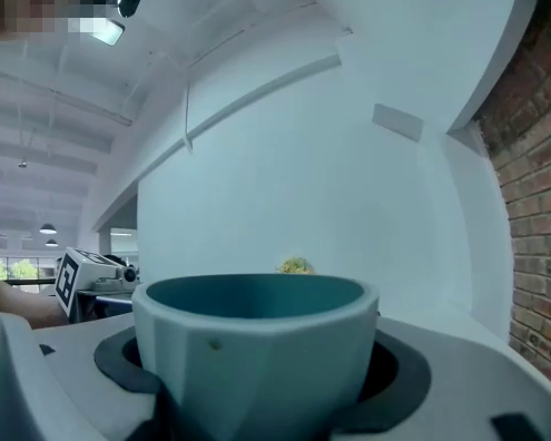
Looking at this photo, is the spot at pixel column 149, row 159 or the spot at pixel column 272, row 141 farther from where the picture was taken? the spot at pixel column 149, row 159
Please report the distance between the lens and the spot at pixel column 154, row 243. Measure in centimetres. 132.6 cm
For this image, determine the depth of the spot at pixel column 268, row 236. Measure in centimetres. 86.8 cm
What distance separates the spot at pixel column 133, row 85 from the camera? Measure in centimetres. 141.5 cm
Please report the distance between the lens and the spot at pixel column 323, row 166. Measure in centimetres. 79.0 cm
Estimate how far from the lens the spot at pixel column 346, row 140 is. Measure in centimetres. 75.3 cm
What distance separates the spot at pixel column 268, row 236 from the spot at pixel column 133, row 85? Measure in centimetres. 270.8 cm
